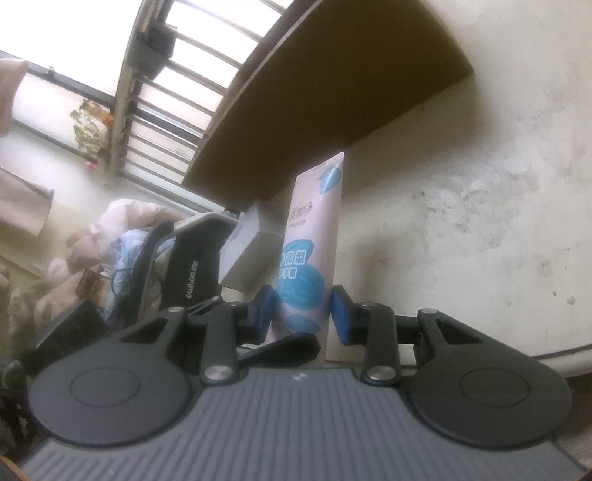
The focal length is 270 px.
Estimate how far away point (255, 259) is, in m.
0.315
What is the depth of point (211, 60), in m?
0.833
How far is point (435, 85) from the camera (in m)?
0.187
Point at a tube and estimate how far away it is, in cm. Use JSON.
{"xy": [314, 237], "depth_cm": 13.5}
